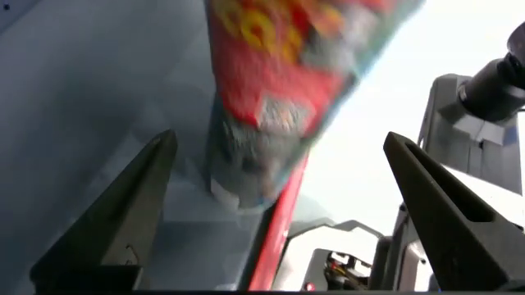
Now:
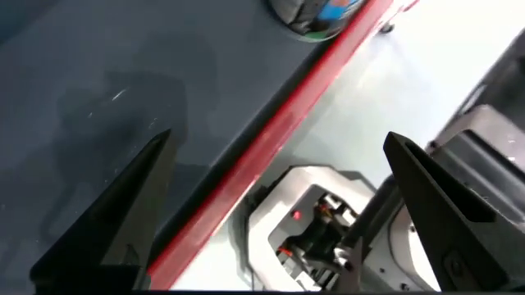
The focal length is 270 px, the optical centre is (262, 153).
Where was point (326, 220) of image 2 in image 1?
[341, 280]
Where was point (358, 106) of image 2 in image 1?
[331, 154]
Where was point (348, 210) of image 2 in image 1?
[358, 261]
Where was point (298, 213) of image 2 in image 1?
[311, 285]
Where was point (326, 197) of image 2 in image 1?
[333, 255]
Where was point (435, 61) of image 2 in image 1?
[380, 92]
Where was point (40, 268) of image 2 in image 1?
on the gripper
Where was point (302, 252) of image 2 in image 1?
out of view
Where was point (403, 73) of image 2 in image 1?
[357, 111]
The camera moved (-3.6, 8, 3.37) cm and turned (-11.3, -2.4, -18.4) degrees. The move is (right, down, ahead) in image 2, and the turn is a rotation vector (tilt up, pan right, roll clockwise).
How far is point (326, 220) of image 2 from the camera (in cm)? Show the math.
Same point in image 1: (341, 280)
Lens distortion: small
With the camera's turn undone = (341, 280) rotated by (11.3, 2.4, 18.4) degrees = (313, 240)
Shift in y = 240 - 220 = 20 px
Pixels from centre = 240 - 153 = 87 px
Depth = (focal length · move down - pixels from centre · move ahead) / shift = (270 · 8 - 87 · 3.37) / 20 = (2160 - 293.19) / 20 = 1866.81 / 20 = 93.3 cm
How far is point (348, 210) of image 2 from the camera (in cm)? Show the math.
Same point in image 1: (358, 261)
Lens distortion: small
With the camera's turn undone = (358, 261) rotated by (11.3, 2.4, 18.4) degrees = (335, 229)
Shift in y = 229 - 210 = 19 px
Pixels from centre = 229 - 153 = 76 px
Depth = (focal length · move down - pixels from centre · move ahead) / shift = (270 · 8 - 76 · 3.37) / 19 = (2160 - 256.12) / 19 = 1903.88 / 19 = 100.2 cm
